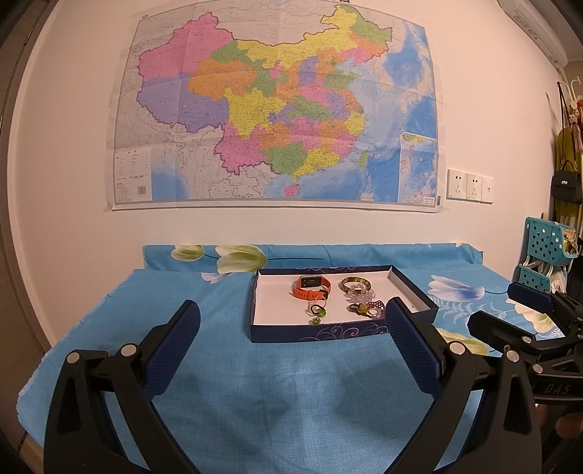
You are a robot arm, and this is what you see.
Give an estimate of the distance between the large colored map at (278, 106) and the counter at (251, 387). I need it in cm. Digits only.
53.1

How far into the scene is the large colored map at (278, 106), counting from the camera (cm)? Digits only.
46.8

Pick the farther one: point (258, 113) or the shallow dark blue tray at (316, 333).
point (258, 113)

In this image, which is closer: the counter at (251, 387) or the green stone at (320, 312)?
counter

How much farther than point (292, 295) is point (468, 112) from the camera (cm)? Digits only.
7.4

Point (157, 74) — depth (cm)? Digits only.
41.4

